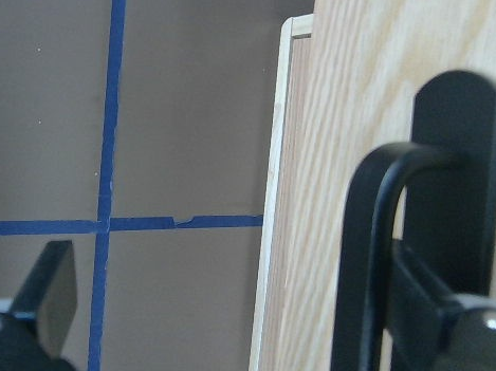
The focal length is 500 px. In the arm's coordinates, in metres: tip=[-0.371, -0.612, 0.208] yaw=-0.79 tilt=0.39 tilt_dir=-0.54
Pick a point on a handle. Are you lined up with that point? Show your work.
Handle: at (369, 260)
Spot straight below the gripper: (100, 158)
Error right in the picture ≈ 0.028 m
Error up in the picture ≈ 0.006 m (as if seen from straight overhead; perspective puts the point's pixel below the landing spot)
Picture right, in the arm's axes = (cos(yaw), sin(yaw)) = (cos(-0.79), sin(-0.79)) = (0.704, -0.710)
Picture up, in the arm's axes = (-sin(yaw), cos(yaw)) = (0.710, 0.704)
Move = error right · picture right + error up · picture up = 0.028 · (0.704, -0.710) + 0.006 · (0.710, 0.704) = (0.024, -0.016) m
New position = tip + move = (-0.371, -0.612) + (0.024, -0.016) = (-0.347, -0.628) m
Distance to move = √(0.024² + (-0.016)²) = 0.029 m
Lined up (within 0.02 m)? 0.029 ≥ 0.02, so no
